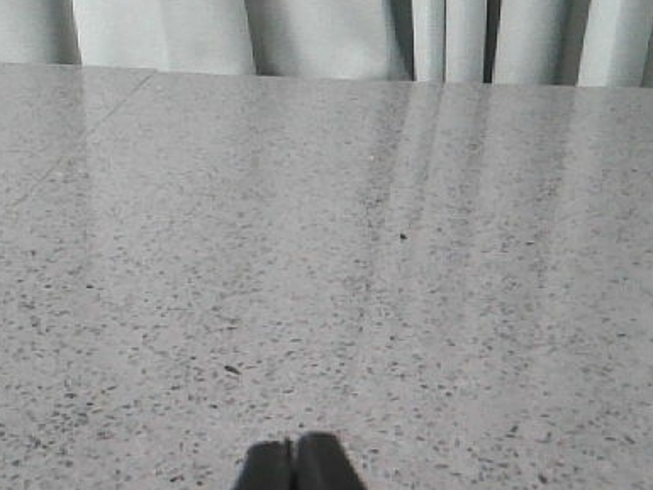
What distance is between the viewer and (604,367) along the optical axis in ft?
0.906

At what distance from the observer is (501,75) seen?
2.047ft

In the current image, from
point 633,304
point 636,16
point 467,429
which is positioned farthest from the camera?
point 636,16

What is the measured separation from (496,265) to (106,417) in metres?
0.171

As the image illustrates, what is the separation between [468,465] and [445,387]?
36 mm

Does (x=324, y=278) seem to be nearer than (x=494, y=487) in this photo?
No

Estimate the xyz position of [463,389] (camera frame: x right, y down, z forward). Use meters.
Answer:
(0.043, 0.045, 0.262)

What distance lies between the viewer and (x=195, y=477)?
22.2cm

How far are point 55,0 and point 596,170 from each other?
1.343 ft

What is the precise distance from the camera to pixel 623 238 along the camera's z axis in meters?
0.367

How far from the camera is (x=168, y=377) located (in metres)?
0.263

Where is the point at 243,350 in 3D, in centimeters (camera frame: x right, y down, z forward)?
(-2.8, 3.6, 27.8)

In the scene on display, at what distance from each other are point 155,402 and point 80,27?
0.441 meters

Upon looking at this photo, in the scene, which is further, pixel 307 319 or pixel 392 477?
pixel 307 319

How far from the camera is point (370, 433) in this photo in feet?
0.792

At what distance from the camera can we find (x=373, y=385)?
26.2 cm

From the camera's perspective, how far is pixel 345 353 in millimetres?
279

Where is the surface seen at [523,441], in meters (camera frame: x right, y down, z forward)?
(0.057, 0.057, 0.241)

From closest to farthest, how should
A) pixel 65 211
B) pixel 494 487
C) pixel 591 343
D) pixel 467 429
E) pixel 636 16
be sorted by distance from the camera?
pixel 494 487 → pixel 467 429 → pixel 591 343 → pixel 65 211 → pixel 636 16

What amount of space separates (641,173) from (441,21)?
0.218 m

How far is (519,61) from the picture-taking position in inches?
24.33

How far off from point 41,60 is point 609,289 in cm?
47.3

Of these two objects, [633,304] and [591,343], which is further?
[633,304]
